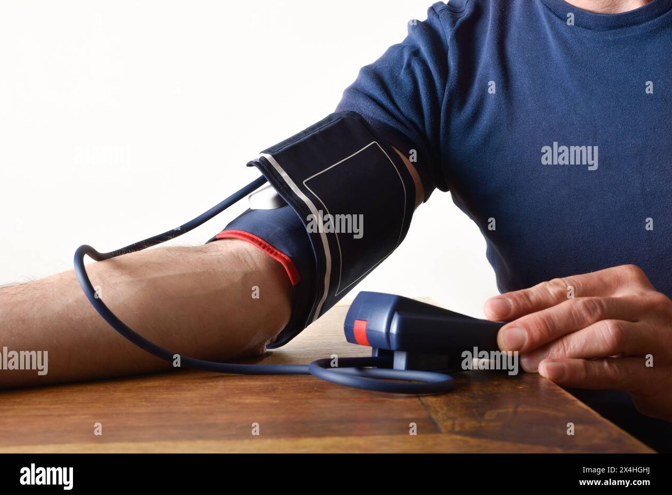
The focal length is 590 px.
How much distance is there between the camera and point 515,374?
0.46 m

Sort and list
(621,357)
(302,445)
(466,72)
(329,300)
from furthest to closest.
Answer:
(466,72)
(329,300)
(621,357)
(302,445)

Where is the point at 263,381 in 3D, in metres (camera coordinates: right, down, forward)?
(-0.05, 0.10, 0.45)

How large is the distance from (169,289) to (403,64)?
451 mm

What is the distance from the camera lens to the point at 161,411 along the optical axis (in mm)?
373

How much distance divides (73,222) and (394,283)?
1351mm

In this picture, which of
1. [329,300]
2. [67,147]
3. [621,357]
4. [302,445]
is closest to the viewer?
[302,445]

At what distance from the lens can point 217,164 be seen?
245 cm

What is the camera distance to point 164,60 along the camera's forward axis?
97.2 inches

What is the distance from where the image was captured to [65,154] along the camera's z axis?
96.4 inches

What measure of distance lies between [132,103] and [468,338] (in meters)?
2.34

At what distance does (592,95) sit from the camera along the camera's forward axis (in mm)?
738

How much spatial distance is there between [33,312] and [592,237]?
2.08 feet

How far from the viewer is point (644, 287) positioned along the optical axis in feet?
1.76

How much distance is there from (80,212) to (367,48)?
1.39 metres

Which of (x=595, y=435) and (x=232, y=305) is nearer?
(x=595, y=435)

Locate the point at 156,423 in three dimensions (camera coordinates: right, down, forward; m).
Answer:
(-0.11, 0.10, 0.35)

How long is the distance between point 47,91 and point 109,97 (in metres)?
0.26

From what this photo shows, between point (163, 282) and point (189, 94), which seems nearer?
point (163, 282)

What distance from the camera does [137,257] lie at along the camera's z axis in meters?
0.51

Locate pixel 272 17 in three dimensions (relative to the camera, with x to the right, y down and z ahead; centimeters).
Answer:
(-27, -98, 251)

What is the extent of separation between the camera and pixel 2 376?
17.6 inches
